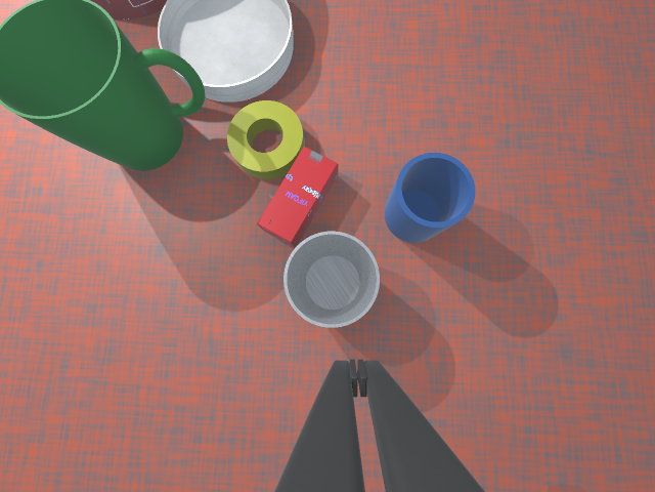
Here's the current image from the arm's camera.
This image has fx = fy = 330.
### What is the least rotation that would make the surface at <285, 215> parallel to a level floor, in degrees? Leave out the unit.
0

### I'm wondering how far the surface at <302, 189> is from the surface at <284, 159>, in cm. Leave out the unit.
3.5

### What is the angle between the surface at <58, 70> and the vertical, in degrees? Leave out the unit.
4

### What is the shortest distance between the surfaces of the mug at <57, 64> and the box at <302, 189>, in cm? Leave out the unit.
9.0

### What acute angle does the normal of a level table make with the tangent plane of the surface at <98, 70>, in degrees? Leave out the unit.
5

